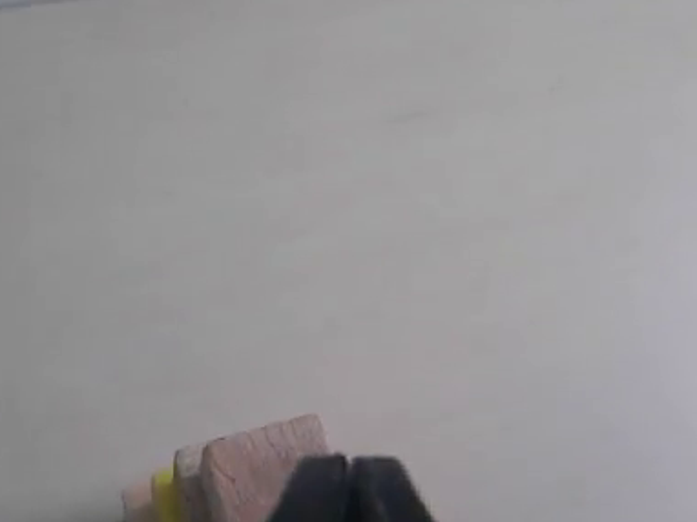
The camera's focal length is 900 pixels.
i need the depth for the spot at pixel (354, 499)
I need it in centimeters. I'd estimate 10.2 centimeters.
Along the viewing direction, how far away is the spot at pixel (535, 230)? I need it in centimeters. The depth is 61.4 centimeters.
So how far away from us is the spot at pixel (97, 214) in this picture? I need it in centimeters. Maybe 55.3 centimeters.
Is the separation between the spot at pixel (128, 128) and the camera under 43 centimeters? Nope.
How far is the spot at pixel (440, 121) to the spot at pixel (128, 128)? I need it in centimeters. The distance is about 21.4 centimeters.
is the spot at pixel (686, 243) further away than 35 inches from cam Nope.
